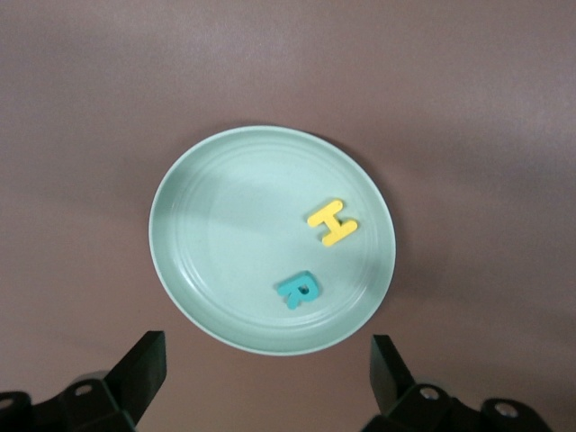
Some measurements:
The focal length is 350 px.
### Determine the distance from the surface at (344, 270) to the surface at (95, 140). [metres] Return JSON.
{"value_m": 0.239}

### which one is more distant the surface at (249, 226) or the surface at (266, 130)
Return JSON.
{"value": "surface at (249, 226)"}

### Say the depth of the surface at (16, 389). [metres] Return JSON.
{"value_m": 0.417}

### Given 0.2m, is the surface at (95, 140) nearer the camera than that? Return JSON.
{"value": false}

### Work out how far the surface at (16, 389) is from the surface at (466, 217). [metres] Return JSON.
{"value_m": 0.531}

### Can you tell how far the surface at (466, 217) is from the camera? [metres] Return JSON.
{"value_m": 0.273}

